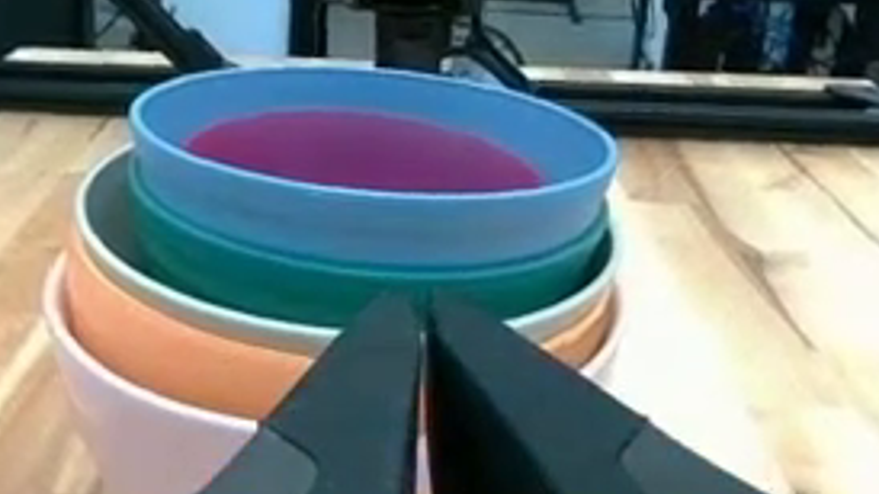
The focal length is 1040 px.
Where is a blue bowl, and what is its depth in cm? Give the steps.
Position in the image: (354, 226)
Endpoints: (137, 155), (608, 180)
Span in pixels = √((608 - 137)² + (180 - 155)²) = 472 px
Physical span ≈ 13.0 cm
Depth = focal length × physical span / span in pixels = 1040 × 13.0 / 472 = 28.6 cm
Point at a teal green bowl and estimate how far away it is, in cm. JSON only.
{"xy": [248, 277], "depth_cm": 26.9}
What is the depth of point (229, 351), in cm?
25.9
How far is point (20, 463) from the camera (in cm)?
38.6
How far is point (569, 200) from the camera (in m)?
0.275
